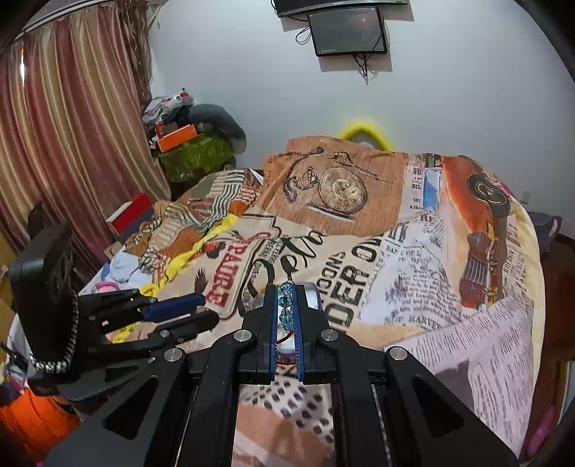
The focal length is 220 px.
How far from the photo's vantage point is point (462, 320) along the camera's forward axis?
0.206 metres

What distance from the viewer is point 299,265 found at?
1.186 feet

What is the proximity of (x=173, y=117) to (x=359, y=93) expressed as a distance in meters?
1.219

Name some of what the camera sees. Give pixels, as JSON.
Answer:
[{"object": "blue-bead bracelet", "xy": [286, 305]}, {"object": "curtain", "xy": [72, 125]}]

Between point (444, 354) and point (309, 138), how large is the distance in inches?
27.12

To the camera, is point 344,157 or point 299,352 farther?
point 344,157

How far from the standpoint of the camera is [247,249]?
1.277 ft

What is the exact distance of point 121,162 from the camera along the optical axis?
4.425 feet

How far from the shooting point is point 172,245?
0.771 m

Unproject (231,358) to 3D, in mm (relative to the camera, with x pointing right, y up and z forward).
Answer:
(-17, -42, 68)

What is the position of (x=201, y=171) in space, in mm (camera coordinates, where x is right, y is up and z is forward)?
(-454, 383, 1194)

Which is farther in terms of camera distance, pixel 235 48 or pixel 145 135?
pixel 145 135

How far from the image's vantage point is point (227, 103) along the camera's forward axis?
1454mm

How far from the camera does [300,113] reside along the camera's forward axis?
4.208ft

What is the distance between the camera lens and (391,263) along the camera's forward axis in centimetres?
31.8

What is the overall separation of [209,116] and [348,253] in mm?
1448

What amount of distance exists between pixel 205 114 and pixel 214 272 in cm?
137.8
